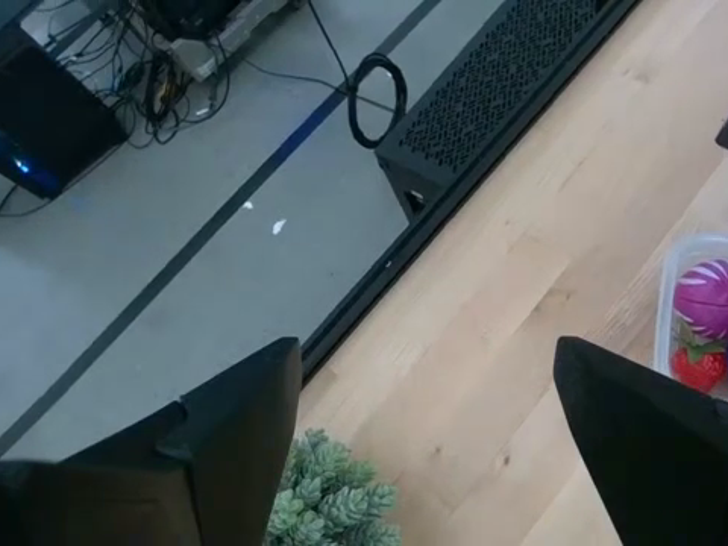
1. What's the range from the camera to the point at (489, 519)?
approximately 34 cm
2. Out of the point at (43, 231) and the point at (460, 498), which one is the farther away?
the point at (43, 231)
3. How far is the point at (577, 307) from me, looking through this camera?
approximately 39 cm
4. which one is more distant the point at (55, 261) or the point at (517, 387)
the point at (55, 261)
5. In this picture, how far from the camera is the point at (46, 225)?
approximately 214 cm
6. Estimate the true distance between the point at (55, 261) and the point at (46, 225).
approximately 23 cm
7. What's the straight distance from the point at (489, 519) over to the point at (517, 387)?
approximately 10 cm
